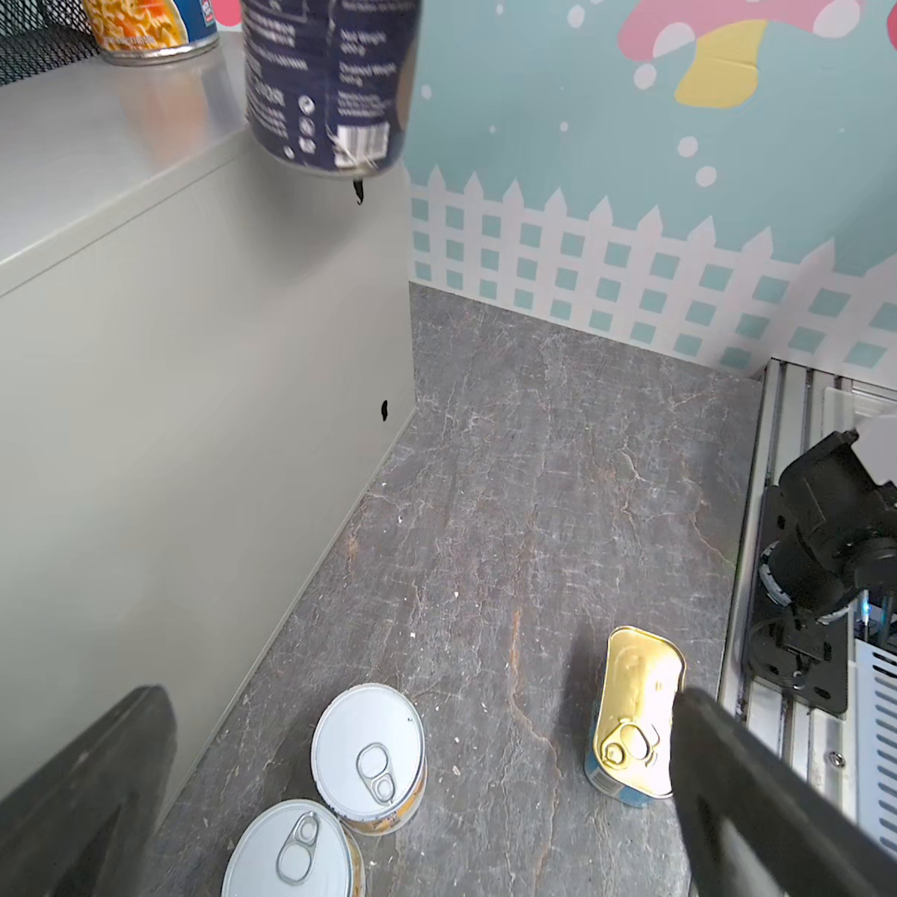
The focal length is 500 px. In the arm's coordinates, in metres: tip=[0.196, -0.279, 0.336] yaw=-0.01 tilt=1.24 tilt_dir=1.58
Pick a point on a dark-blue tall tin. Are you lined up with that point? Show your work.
Dark-blue tall tin: at (333, 86)
Where the gripper would land if lowered vertically: (440, 892)
Gap right in the image ≈ -0.027 m
Gap up in the image ≈ 0.205 m
Image right, in the arm's axes = (cos(yaw), sin(yaw)) = (cos(-0.01), sin(-0.01)) = (1.000, -0.010)
Image up, in the arm's axes = (-sin(yaw), cos(yaw)) = (0.010, 1.000)
Move = gap right · image right + gap up · image up = -0.027 · (1.000, -0.010) + 0.205 · (0.010, 1.000) = (-0.025, 0.205) m
New position = tip + move = (0.196, -0.279) + (-0.025, 0.205) = (0.171, -0.074) m
Distance to move = √((-0.025)² + 0.205²) = 0.207 m
Lined up (within 0.02 m)? 0.207 ≥ 0.02, so no
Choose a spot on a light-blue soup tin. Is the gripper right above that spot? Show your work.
Light-blue soup tin: at (152, 29)
Where the gripper would land if lowered vertically: (440, 892)
Gap right in the image ≈ -0.167 m
Gap up in the image ≈ 0.385 m
Image right, in the arm's axes = (cos(yaw), sin(yaw)) = (cos(-0.01), sin(-0.01)) = (1.000, -0.010)
Image up, in the arm's axes = (-sin(yaw), cos(yaw)) = (0.010, 1.000)
Move = gap right · image right + gap up · image up = -0.167 · (1.000, -0.010) + 0.385 · (0.010, 1.000) = (-0.163, 0.387) m
New position = tip + move = (0.196, -0.279) + (-0.163, 0.387) = (0.033, 0.108) m
Distance to move = √((-0.163)² + 0.387²) = 0.420 m
Lined up (within 0.02 m)? 0.420 ≥ 0.02, so no
